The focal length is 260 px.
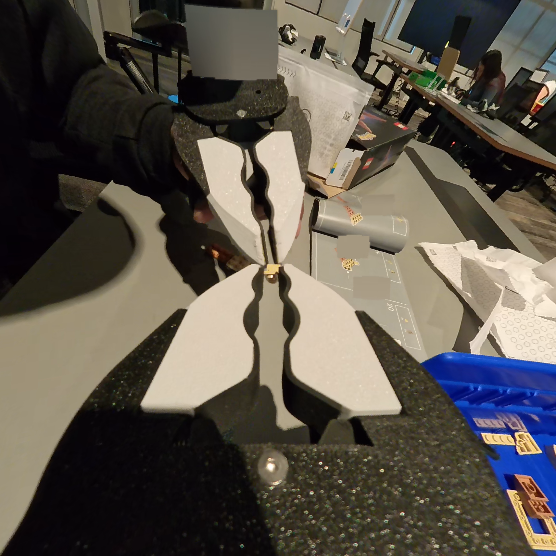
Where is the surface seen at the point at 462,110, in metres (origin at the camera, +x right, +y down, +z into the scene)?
(1.657, -1.503, 2.455)

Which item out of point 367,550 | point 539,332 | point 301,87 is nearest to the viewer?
point 367,550

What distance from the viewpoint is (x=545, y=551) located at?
0.596 ft

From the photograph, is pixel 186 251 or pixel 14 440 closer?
pixel 14 440

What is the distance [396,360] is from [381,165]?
1.828ft

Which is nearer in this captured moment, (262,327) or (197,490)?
(197,490)

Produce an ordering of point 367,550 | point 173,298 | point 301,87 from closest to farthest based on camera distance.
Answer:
point 367,550 → point 173,298 → point 301,87

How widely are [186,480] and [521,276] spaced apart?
0.44m

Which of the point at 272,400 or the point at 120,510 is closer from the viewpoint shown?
the point at 120,510

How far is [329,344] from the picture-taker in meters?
0.08

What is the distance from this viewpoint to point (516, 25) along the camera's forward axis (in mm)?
5268

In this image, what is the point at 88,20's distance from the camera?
2.40 meters

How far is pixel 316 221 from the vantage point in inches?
13.60

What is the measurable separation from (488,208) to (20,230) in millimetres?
843

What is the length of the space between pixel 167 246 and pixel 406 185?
52.5 cm

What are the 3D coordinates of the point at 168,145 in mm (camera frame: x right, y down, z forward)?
(-112, -135, 268)

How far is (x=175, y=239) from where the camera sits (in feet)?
0.93

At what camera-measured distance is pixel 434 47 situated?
15.711ft

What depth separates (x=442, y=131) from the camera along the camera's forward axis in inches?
111.86

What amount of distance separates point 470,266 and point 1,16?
538 millimetres

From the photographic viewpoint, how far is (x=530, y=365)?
0.15 m

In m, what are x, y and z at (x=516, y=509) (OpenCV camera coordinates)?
(0.174, 0.170, 0.191)

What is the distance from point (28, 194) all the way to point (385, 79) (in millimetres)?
5944
